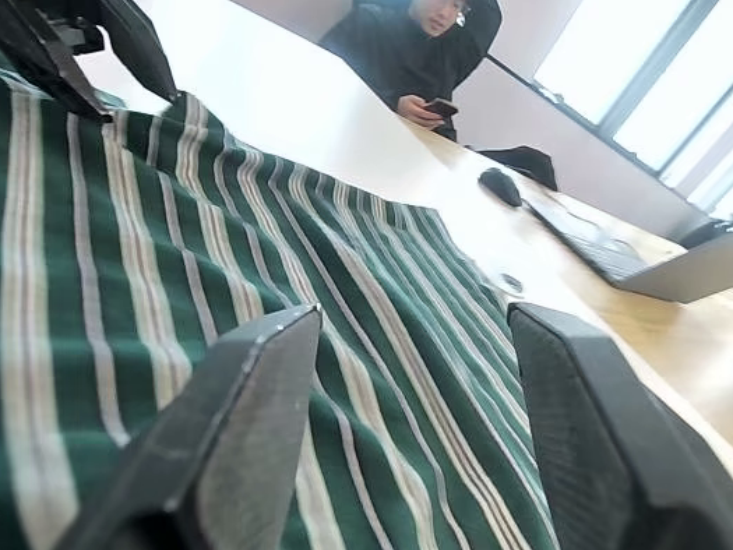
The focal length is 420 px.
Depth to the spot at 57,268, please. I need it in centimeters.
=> 17.9 cm
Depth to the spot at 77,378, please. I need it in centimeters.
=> 14.3 cm
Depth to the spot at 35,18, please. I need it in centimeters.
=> 20.7 cm
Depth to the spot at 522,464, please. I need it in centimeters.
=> 21.2 cm
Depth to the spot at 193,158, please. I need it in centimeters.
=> 30.2 cm
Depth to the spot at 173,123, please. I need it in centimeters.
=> 30.4 cm
